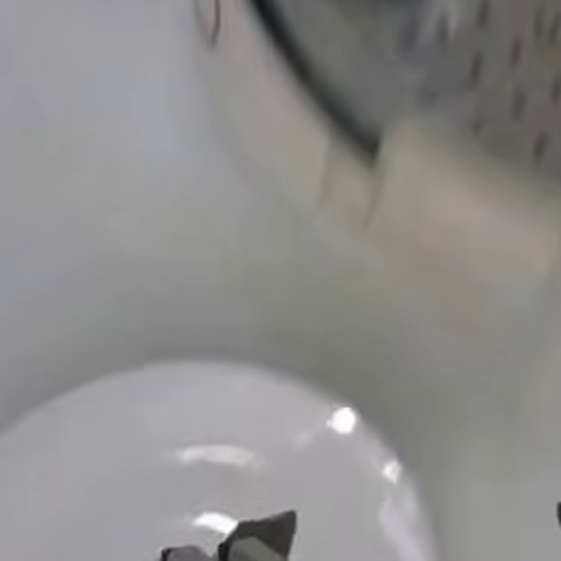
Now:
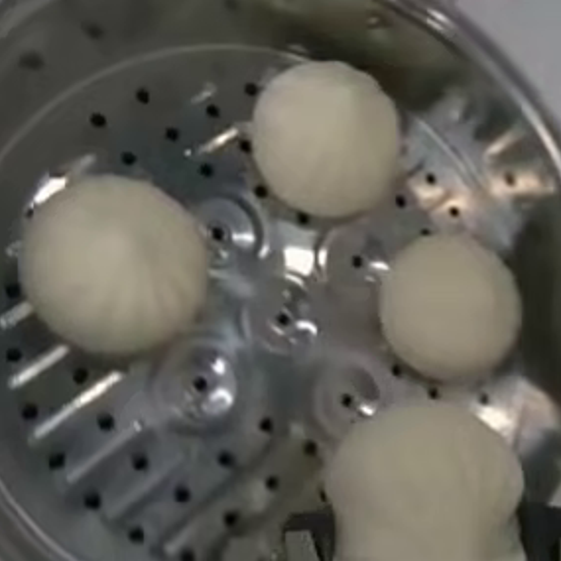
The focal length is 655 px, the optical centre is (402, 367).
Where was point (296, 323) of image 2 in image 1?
out of view
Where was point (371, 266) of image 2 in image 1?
out of view
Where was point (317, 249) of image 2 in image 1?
out of view
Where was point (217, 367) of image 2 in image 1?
out of view
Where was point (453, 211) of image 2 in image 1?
out of view
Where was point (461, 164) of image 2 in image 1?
out of view
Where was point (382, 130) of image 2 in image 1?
out of view
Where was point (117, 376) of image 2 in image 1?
out of view
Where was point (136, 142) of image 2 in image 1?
out of view
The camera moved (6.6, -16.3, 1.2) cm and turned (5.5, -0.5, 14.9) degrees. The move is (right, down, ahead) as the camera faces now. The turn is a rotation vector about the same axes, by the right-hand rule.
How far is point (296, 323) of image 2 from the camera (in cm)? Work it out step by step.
Match in image 1: out of view, so can't triangulate
Depth ~ 32.0 cm
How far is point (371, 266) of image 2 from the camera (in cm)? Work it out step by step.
Match in image 1: out of view, so can't triangulate
Depth ~ 33.9 cm
